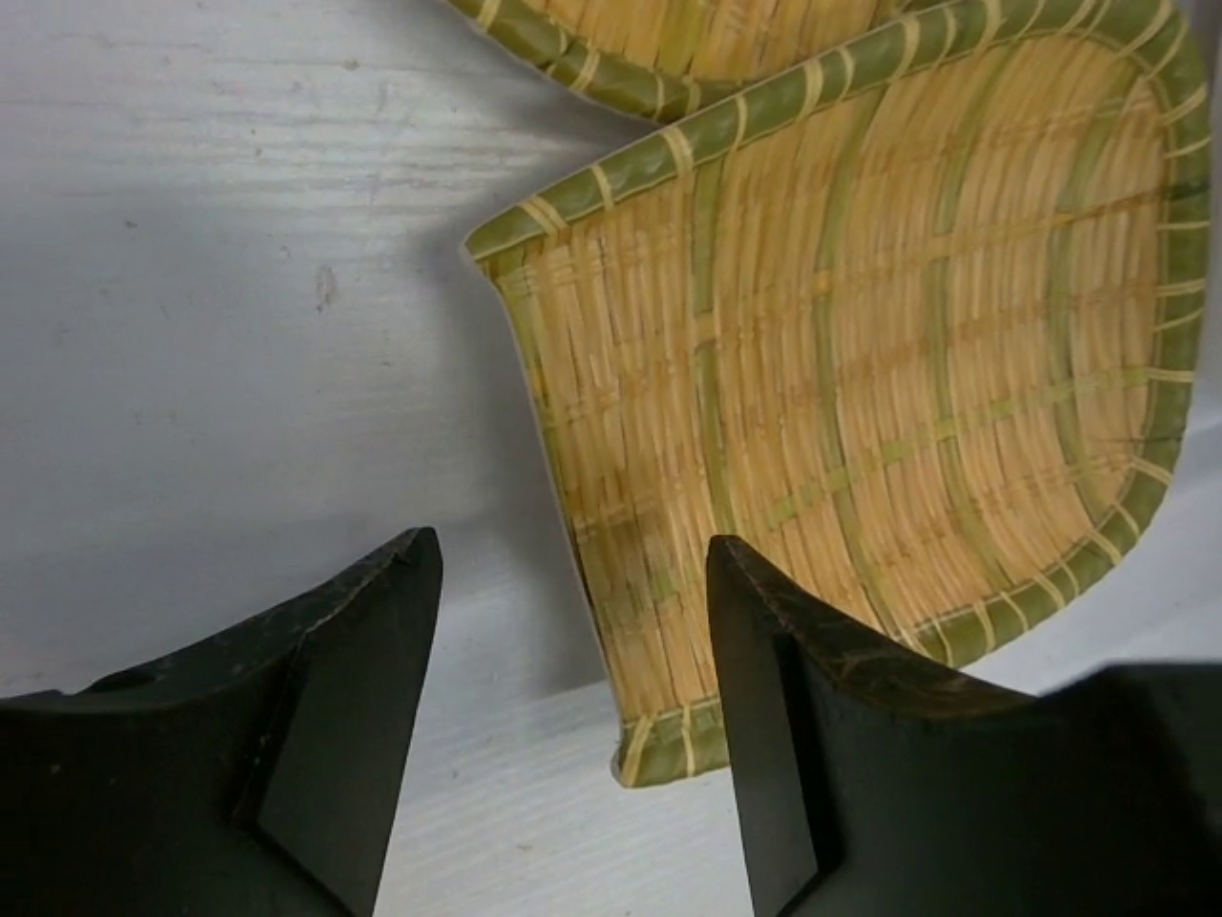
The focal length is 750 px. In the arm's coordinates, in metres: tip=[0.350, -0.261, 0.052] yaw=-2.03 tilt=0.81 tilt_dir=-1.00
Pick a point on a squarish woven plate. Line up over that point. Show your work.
Squarish woven plate: at (863, 323)
Spot straight below the gripper: (556, 542)
Gap right in the picture ≈ 0.093 m
Gap up in the picture ≈ 0.044 m
Picture right, in the arm's axes = (cos(yaw), sin(yaw)) = (cos(-2.03), sin(-2.03)) = (-0.443, -0.896)
Picture up, in the arm's axes = (-sin(yaw), cos(yaw)) = (0.896, -0.443)
Move = gap right × picture right + gap up × picture up = 0.093 × (-0.443, -0.896) + 0.044 × (0.896, -0.443) = (-0.002, -0.103) m
Goal = tip + move = (0.350, -0.261) + (-0.002, -0.103) = (0.348, -0.364) m
Length of the move = √((-0.002)² + (-0.103)²) = 0.103 m
Lined up before moving (within 0.02 m)? 0.103 ≥ 0.02, so no
